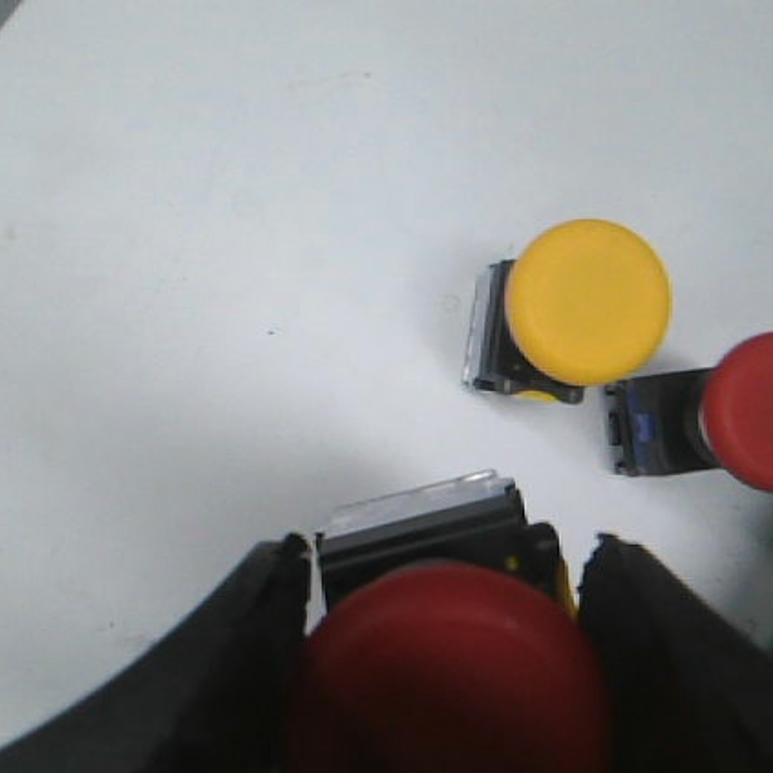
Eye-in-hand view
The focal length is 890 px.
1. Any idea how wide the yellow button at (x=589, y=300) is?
about 4 cm
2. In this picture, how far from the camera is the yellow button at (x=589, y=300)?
about 20 cm
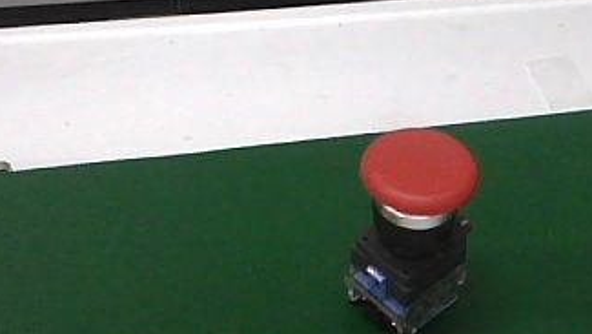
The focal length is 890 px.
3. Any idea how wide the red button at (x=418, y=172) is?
about 4 cm
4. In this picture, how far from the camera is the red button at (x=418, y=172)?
about 29 cm
